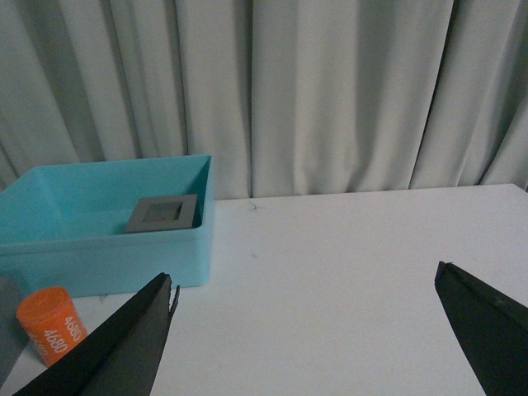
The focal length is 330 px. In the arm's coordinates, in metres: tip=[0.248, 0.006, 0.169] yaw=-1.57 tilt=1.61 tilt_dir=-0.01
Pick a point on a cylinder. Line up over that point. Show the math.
Cylinder: at (52, 335)
Where the gripper would land: below the picture
Gap right in the picture ≈ -0.230 m
Gap up in the picture ≈ 0.152 m
Picture right, in the arm's axes = (cos(yaw), sin(yaw)) = (cos(-1.57), sin(-1.57)) = (0.001, -1.000)
Picture up, in the arm's axes = (-sin(yaw), cos(yaw)) = (1.000, 0.001)
Move = gap right × picture right + gap up × picture up = -0.230 × (0.001, -1.000) + 0.152 × (1.000, 0.001) = (0.152, 0.230) m
New position = tip + move = (0.248, 0.006) + (0.152, 0.230) = (0.400, 0.236) m
Distance to move = √(0.152² + 0.230²) = 0.276 m
Already lined up (within 0.02 m)? 0.276 ≥ 0.02, so no
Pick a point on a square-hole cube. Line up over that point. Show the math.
Square-hole cube: at (163, 213)
Where the gripper would land: below the picture
Gap right in the picture ≈ -0.160 m
Gap up in the picture ≈ 0.338 m
Picture right, in the arm's axes = (cos(yaw), sin(yaw)) = (cos(-1.57), sin(-1.57)) = (0.001, -1.000)
Picture up, in the arm's axes = (-sin(yaw), cos(yaw)) = (1.000, 0.001)
Move = gap right × picture right + gap up × picture up = -0.160 × (0.001, -1.000) + 0.338 × (1.000, 0.001) = (0.338, 0.160) m
New position = tip + move = (0.248, 0.006) + (0.338, 0.160) = (0.586, 0.166) m
Distance to move = √(0.338² + 0.160²) = 0.374 m
Already lined up (within 0.02 m)? 0.374 ≥ 0.02, so no
